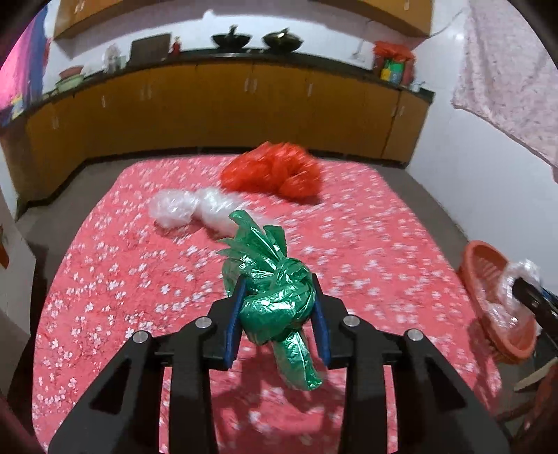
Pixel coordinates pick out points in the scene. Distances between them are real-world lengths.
the spot at (x=131, y=152) ↔ the spot at (x=406, y=192) distance = 2.20 meters.
deeper object, the spot at (x=386, y=141) vs the spot at (x=131, y=152) = The spot at (x=386, y=141).
the spot at (x=308, y=400) ↔ the spot at (x=279, y=63) distance = 1.56 meters.
the spot at (x=279, y=63) distance from lens = 1.12 meters.
camera depth of the spot at (x=406, y=192) = 1.46 meters.
the spot at (x=200, y=213) camera depth = 0.23 meters.
